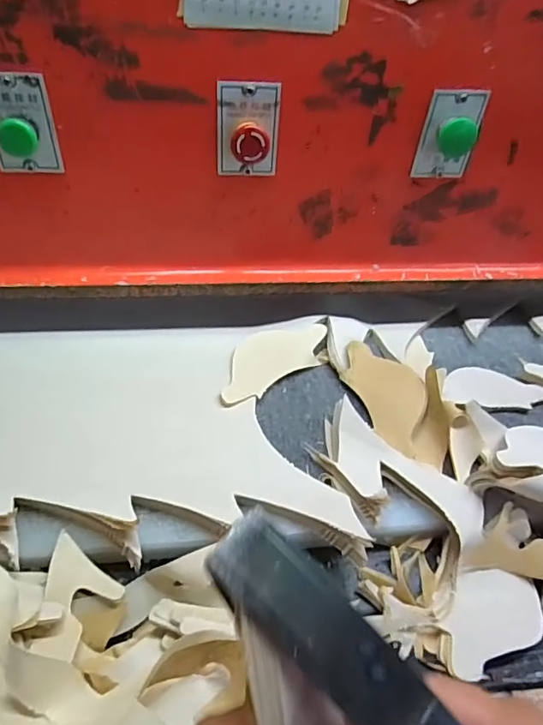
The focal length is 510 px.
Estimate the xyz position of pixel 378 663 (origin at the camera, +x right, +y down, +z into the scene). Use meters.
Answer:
(0.041, 0.117, 0.199)

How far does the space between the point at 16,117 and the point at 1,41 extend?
0.198 feet

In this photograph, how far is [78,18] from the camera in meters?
0.423

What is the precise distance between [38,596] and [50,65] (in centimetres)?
45.8

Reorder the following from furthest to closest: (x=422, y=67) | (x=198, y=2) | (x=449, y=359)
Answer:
(x=449, y=359) → (x=422, y=67) → (x=198, y=2)

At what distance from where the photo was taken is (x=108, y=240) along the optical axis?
0.574 meters

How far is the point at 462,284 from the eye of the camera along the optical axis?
2.143ft

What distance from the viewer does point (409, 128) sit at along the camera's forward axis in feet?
1.715

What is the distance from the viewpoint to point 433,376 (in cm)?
58.2

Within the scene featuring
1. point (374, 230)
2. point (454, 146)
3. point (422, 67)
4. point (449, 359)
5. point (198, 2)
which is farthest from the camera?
point (449, 359)

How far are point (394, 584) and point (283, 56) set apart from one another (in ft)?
1.638

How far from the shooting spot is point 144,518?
0.502 meters

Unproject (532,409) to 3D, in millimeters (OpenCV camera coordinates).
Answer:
(320, 57, 630)

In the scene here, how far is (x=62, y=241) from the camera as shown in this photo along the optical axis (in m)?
0.566

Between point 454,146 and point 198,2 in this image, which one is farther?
point 454,146

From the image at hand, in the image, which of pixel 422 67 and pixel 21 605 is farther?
pixel 422 67

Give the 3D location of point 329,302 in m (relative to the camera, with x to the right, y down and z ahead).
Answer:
(0.078, -0.081, 0.694)

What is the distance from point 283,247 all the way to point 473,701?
0.483 metres

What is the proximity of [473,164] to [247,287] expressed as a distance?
0.937 feet

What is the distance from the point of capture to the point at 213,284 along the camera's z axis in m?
0.617

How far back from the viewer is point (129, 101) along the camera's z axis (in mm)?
474

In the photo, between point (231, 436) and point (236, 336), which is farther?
point (236, 336)

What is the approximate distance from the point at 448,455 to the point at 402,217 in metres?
0.277
